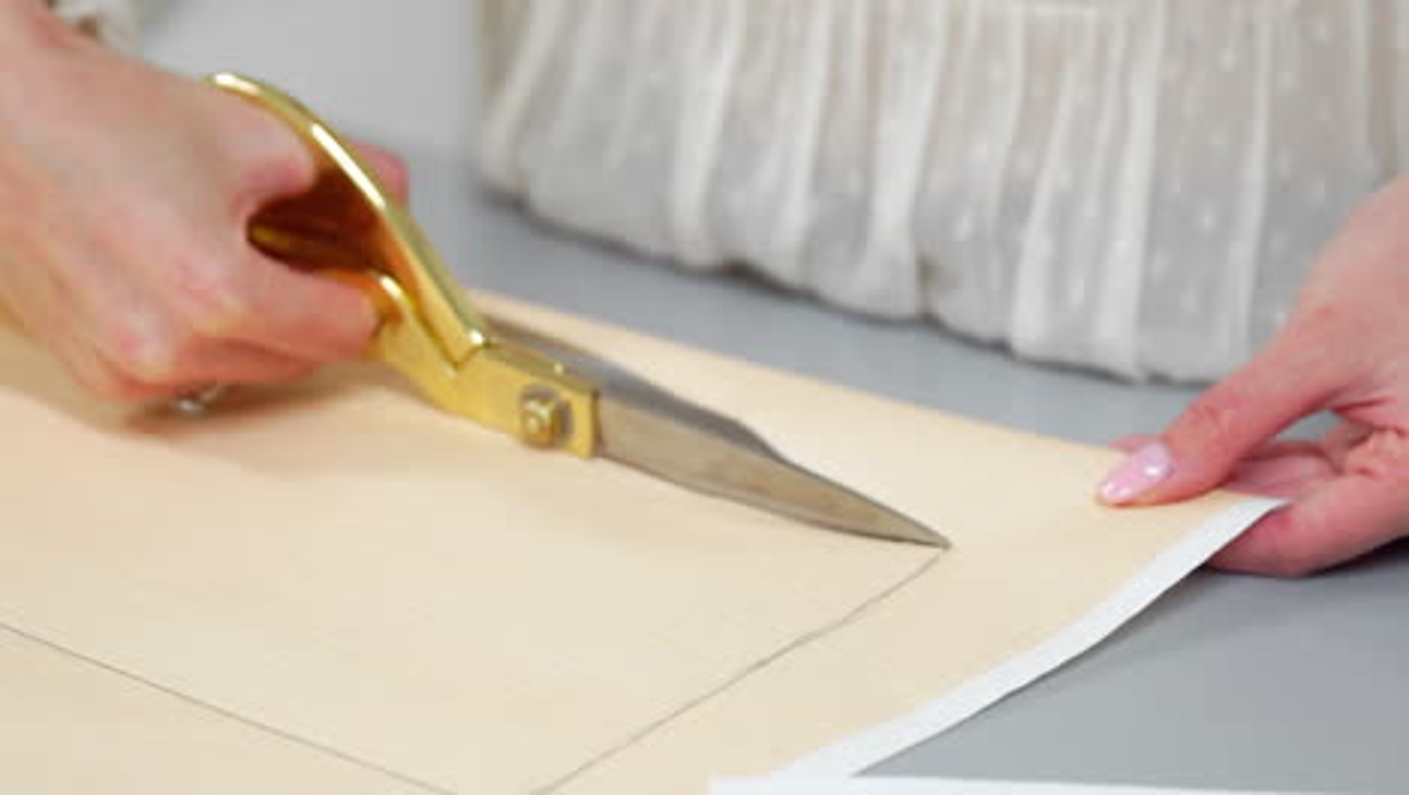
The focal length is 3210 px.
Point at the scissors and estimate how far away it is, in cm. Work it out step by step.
Location: (522, 356)
Edges: (209, 79), (943, 543)
Apparent span = √((943 - 209)² + (543 - 79)²) = 868 px
Actual span ≈ 21.5 cm
Distance from the camera = focal length · actual span / apparent span = 3210 · 21.5 / 868 = 79.5 cm
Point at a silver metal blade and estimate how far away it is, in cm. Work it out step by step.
Location: (718, 450)
Edges: (495, 323), (946, 546)
Apparent span = √((946 - 495)² + (546 - 323)²) = 503 px
Actual span ≈ 12.1 cm
Distance from the camera = focal length · actual span / apparent span = 3210 · 12.1 / 503 = 77.2 cm
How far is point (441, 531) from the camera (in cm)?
75.3
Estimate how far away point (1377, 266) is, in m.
0.753
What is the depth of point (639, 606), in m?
0.719
